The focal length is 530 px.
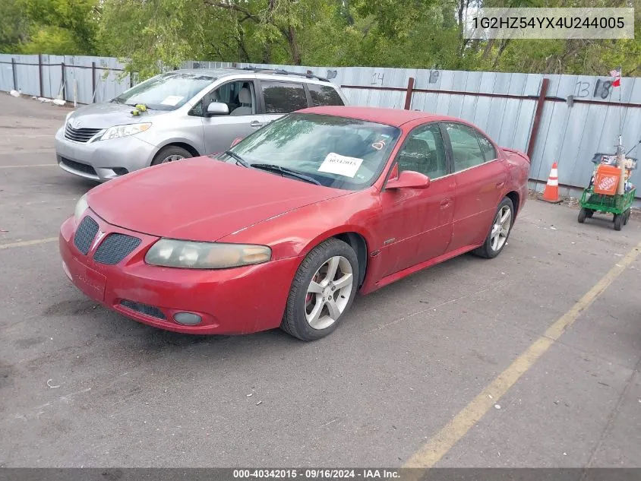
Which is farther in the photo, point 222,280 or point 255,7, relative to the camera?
point 255,7

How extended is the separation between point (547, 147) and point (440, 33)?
473 inches

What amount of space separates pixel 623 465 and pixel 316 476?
5.43 feet

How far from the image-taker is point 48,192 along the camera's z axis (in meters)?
7.11

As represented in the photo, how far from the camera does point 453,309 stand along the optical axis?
14.9 ft

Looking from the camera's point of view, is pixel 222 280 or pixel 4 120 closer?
pixel 222 280

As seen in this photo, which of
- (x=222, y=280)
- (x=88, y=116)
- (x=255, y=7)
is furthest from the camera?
(x=255, y=7)

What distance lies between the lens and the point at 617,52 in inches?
735

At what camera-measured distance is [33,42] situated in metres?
38.0

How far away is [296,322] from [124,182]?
1.68m

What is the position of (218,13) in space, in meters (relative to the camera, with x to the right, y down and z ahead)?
(-3.54, -7.86, 18.29)

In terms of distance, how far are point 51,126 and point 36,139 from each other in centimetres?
319

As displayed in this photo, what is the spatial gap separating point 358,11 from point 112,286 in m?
21.3

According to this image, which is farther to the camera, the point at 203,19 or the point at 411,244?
the point at 203,19

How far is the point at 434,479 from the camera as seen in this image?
259cm

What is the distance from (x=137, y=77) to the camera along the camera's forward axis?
16.0 meters

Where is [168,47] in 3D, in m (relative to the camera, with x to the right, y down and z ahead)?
(-4.29, -5.46, 14.97)

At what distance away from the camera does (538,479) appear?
265cm

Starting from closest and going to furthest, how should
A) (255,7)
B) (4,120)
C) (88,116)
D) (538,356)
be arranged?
(538,356) → (88,116) → (4,120) → (255,7)

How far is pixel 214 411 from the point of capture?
2.91 m

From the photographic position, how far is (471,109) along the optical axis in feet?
36.1

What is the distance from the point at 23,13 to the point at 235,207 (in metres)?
44.5

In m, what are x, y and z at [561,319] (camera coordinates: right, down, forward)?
(2.08, 0.68, 4.56)
